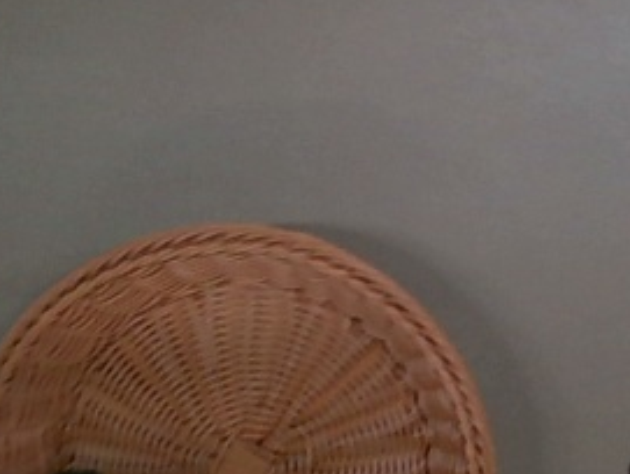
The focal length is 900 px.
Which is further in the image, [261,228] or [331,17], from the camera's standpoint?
[331,17]

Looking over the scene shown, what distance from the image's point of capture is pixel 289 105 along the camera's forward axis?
0.553 meters

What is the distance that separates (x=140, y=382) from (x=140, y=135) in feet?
0.479

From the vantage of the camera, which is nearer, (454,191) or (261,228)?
(261,228)

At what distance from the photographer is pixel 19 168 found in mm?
578

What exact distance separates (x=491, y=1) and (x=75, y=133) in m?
0.262

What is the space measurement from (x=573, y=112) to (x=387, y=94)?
0.375 feet

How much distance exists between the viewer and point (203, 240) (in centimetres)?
51.4

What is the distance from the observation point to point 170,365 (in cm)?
56.5

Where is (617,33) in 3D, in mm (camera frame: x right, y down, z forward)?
(183, -124, 523)

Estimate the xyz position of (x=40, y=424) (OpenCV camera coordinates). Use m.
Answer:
(-0.153, 0.105, 0.562)

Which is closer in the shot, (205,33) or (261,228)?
(261,228)

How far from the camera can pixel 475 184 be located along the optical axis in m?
0.543

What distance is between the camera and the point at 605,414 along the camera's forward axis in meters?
0.547

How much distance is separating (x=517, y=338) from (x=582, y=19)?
200mm

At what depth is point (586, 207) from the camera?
53.6 centimetres

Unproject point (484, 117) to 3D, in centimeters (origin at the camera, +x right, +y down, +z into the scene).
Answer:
(10.3, -7.3, 53.9)

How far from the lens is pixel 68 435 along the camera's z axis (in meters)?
0.574

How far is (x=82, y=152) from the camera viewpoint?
573 millimetres

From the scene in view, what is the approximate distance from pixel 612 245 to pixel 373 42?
19.2 cm

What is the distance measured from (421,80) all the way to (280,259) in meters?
0.137
